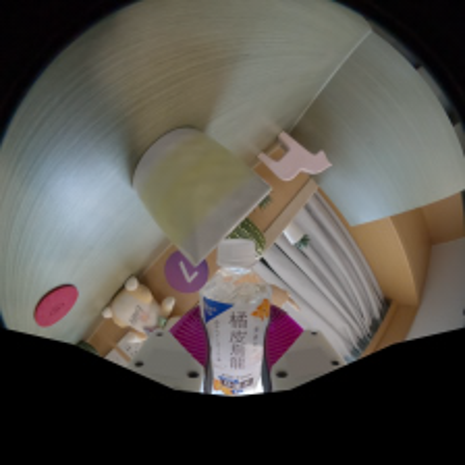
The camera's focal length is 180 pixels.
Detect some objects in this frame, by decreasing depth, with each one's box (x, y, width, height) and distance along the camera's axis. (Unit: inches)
green cactus: [295, 235, 14, 14], 21.6 in
purple round clock: [164, 251, 46, 42], 17.9 in
pink animal figurine: [259, 133, 73, 48], 16.6 in
green cactus: [228, 218, 38, 37], 16.2 in
teddy bear: [102, 276, 72, 67], 12.8 in

